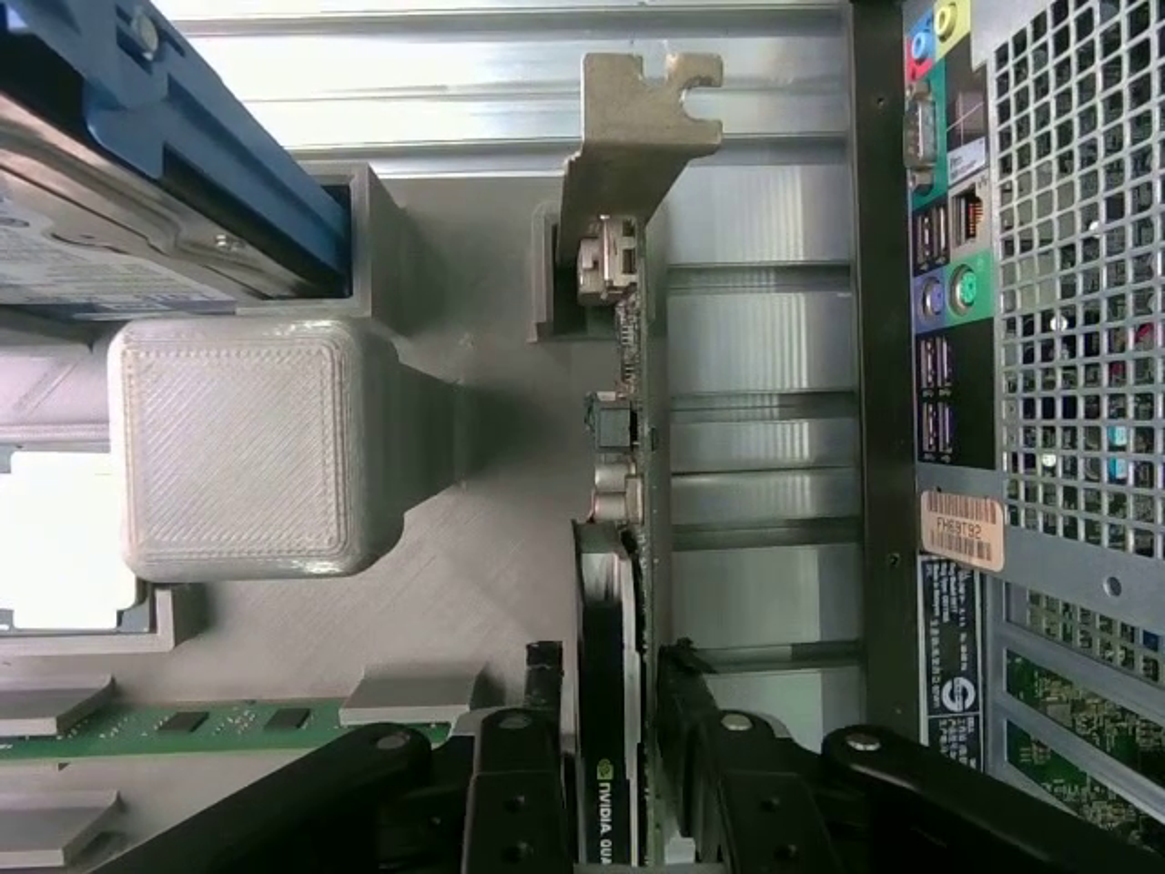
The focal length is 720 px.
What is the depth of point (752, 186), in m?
0.222
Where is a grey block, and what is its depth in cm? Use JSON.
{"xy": [226, 448], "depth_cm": 7.4}
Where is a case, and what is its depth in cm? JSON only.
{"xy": [1073, 274], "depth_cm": 14.3}
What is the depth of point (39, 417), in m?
0.209
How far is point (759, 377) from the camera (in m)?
0.224
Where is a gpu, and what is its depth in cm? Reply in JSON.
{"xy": [616, 456], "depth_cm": 14.8}
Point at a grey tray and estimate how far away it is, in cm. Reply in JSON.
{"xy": [457, 619], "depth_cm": 21.8}
